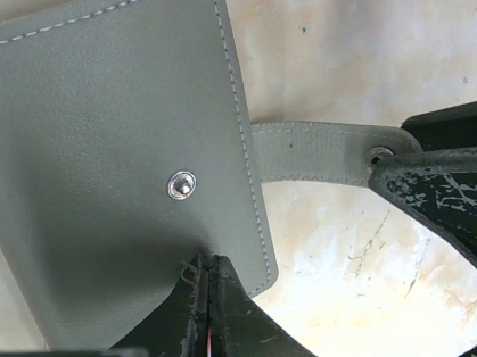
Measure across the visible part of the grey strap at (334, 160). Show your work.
Physical size ≈ 1.9 cm
Opposite edges: (333, 183), (336, 123)
Size in pixels = √((336 - 333)² + (183 - 123)²) = 60 px
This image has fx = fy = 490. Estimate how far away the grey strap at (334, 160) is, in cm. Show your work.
Distance = focal length × physical size / size in pixels = 490 × 1.9 / 60 = 15.5 cm
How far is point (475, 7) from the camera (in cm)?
19.7
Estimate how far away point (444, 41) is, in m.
0.195
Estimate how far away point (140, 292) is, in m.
0.142
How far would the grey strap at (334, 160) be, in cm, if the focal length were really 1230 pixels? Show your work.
Distance = focal length × physical size / size in pixels = 1230 × 1.9 / 60 = 39.0 cm
